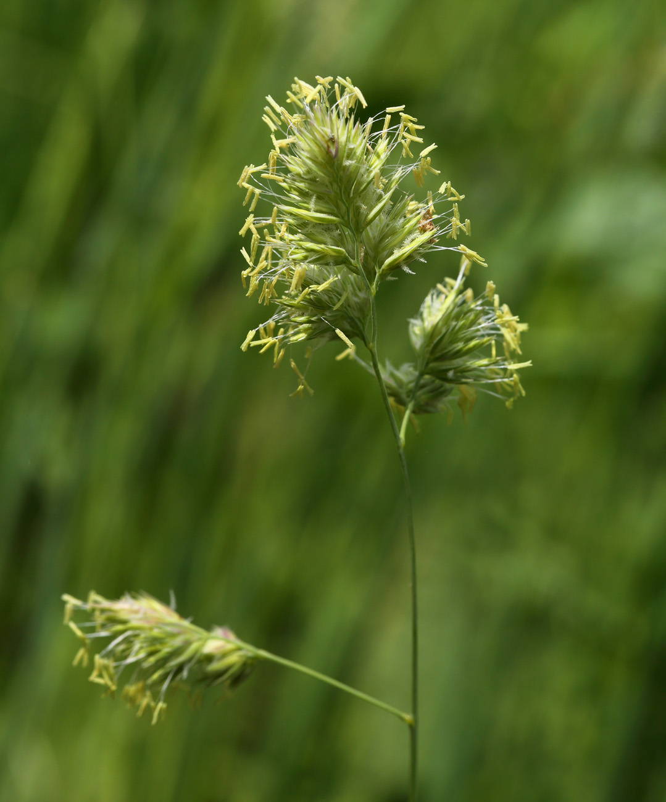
Q1. Tell me if the orchard grass panicle at pixel 168,651 is nearer to the camera than 5 cm.
A1. No.

Q2. Tell me how far into the scene the spot at 139,638 sits, measured from the camera.
A2. 12.4 cm.

Q3. How far into the scene is the green stem at pixel 328,681, counting from the camera?
A3. 11.6 cm.

